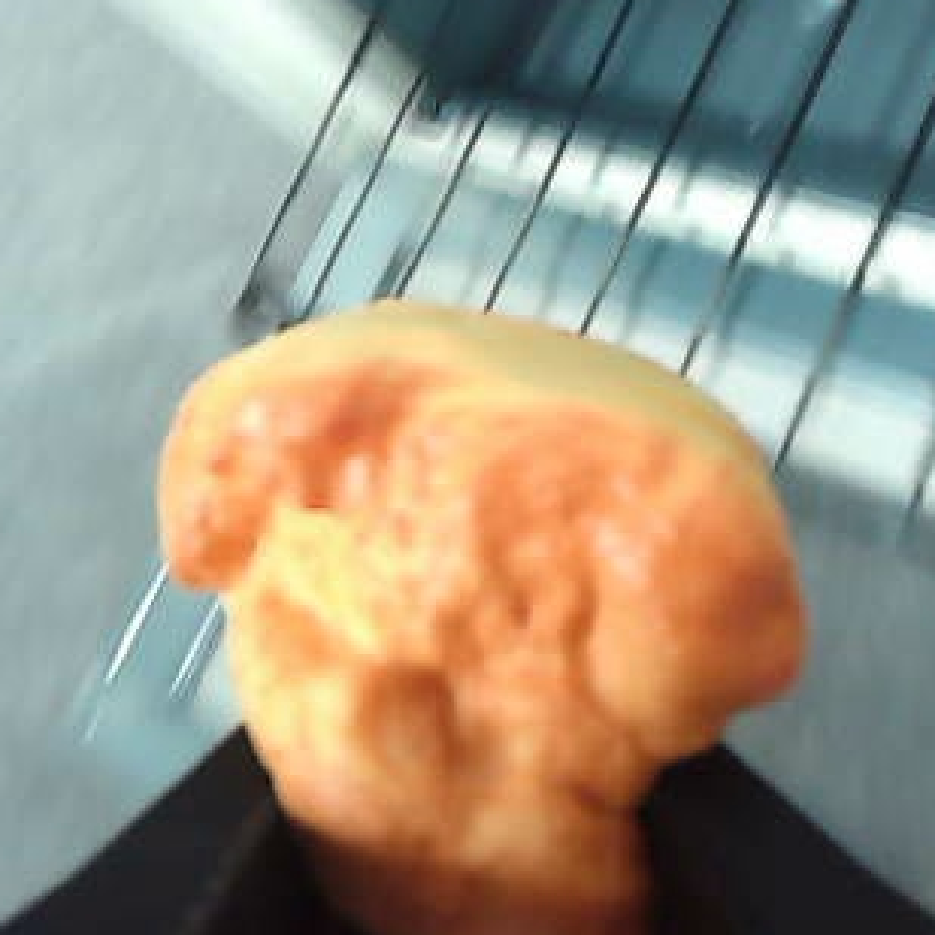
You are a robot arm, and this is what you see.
Prompt: Judging by the image, how wide do you think the golden-orange bread at [491, 546] is, in m?
Response: About 0.039 metres.

